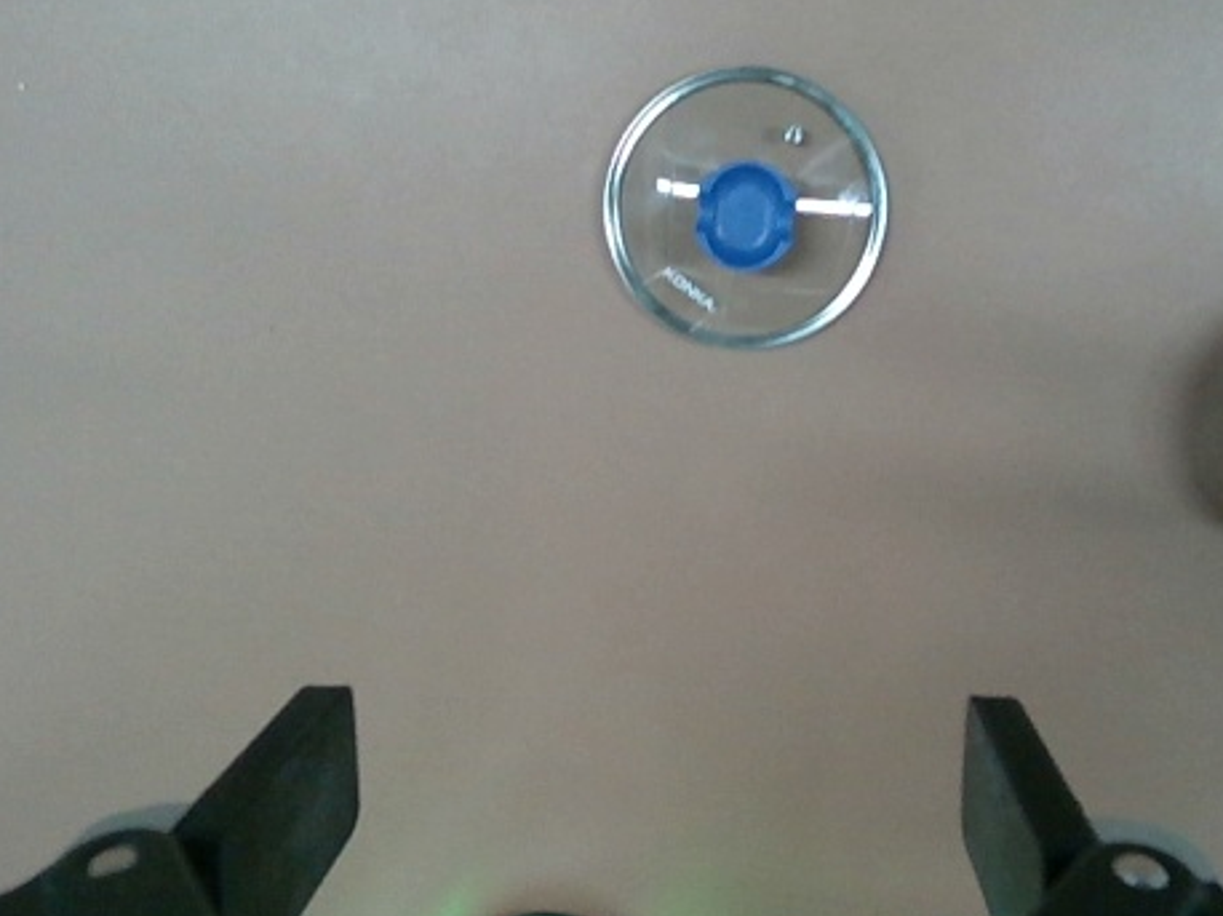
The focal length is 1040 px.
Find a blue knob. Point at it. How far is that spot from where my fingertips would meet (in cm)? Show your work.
Where the fingertips would meet: pixel (661, 755), depth: about 16.4 cm
Blue knob: pixel (746, 225), depth: about 58.9 cm
Forward = object depth - fingertip depth = 58.9 - 16.4 = 42.5 cm
Right of the fingertips: about 2.1 cm
Down from the fingertips: about -14.1 cm
Straight-line distance = sqrt(forward^2 + right^2 + down^2) = sqrt(42.5^2 + 2.1^2 + (-14.1)^2) = 44.8 cm
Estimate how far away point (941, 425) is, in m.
0.67
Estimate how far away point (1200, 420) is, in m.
0.67
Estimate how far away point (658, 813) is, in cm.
72.1
